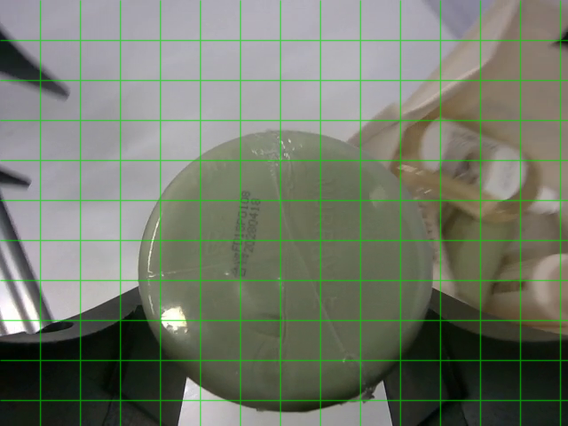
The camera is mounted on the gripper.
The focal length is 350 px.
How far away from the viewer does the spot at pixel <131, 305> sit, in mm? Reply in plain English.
Roughly 90 millimetres from the viewpoint.

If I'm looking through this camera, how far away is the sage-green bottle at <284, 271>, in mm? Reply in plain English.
78 millimetres from the camera.

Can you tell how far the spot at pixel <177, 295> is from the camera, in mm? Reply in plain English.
Somewhere near 77 millimetres.

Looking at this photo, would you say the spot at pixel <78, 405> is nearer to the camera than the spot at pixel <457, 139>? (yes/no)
Yes.

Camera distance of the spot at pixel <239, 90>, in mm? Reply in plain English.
Depth: 529 millimetres.

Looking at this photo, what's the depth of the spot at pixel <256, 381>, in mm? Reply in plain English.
70 millimetres, roughly.

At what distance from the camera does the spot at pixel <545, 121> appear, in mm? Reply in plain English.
327 millimetres, roughly.

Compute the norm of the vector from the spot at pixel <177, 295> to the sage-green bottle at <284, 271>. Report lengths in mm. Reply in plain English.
About 24 millimetres, straight-line.

